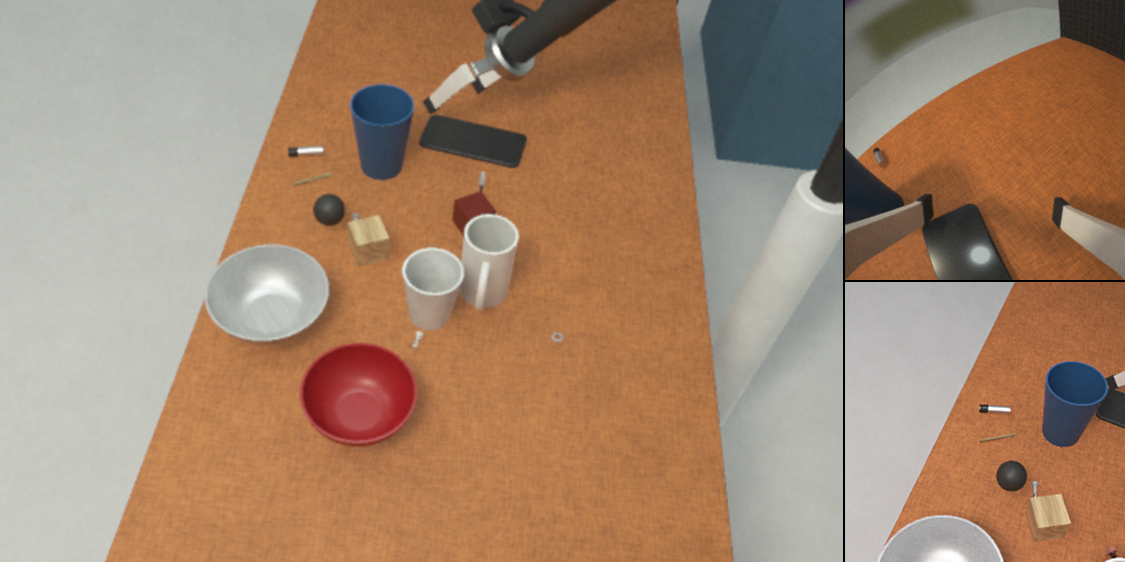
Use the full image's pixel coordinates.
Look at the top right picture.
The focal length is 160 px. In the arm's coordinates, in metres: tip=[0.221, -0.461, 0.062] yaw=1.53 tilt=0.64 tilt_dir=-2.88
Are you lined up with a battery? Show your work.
Battery: pixel (879, 157)
Spot straight below the gripper: (999, 216)
Gap right in the picture ≈ -0.211 m
Gap up in the picture ≈ 0.082 m
Picture right, in the arm's axes = (cos(yaw), sin(yaw)) = (cos(1.53), sin(1.53)) = (0.041, 0.999)
Picture up, in the arm's axes = (-sin(yaw), cos(yaw)) = (-0.999, 0.041)
Move = gap right × picture right + gap up × picture up = -0.211 × (0.041, 0.999) + 0.082 × (-0.999, 0.041) = (-0.091, -0.207) m
New position = tip + move = (0.221, -0.461) + (-0.091, -0.207) = (0.130, -0.668) m
Length of the move = √((-0.091)² + (-0.207)²) = 0.226 m
Lined up (within 0.02 m)? 0.226 ≥ 0.02, so no
